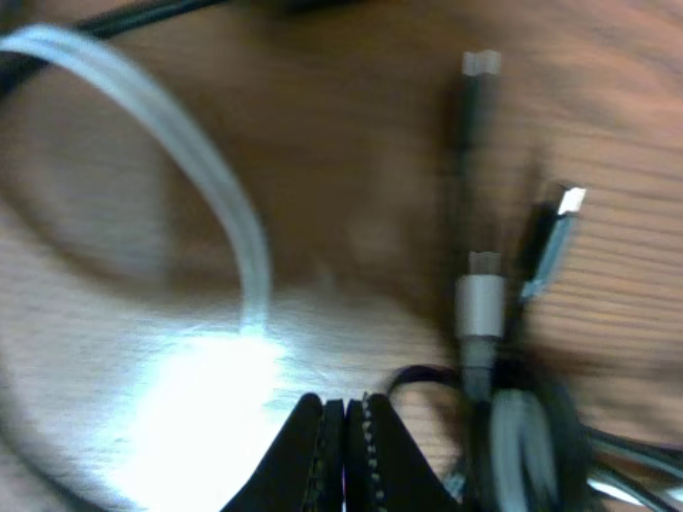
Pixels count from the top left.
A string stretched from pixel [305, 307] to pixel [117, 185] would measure 0.056 m.
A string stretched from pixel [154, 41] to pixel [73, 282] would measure 0.061 m.
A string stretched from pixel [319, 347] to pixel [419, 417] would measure 0.040 m.
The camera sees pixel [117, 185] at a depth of 0.111 m.
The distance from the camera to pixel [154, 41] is 0.105 m.
